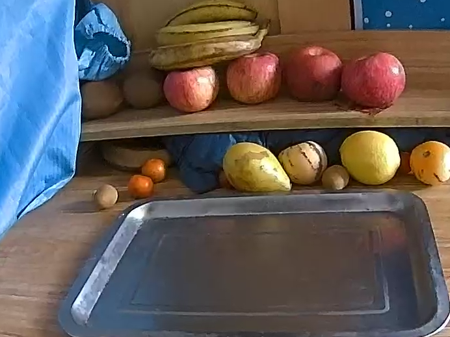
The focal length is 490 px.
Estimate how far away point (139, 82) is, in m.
0.578
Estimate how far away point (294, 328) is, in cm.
35.0
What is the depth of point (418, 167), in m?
0.472
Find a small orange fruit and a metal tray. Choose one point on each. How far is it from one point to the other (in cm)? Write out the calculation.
Small orange fruit: at (433, 161), depth ≈ 46.3 cm
Metal tray: at (300, 266), depth ≈ 40.9 cm
Offset in the image plane ≈ 16.7 cm
Depth offset = 46.3 - 40.9 = 5.4 cm
Total distance = √(offset in the image plane² + depth offset²) = √(16.7² + 5.4²) = 17.6 cm
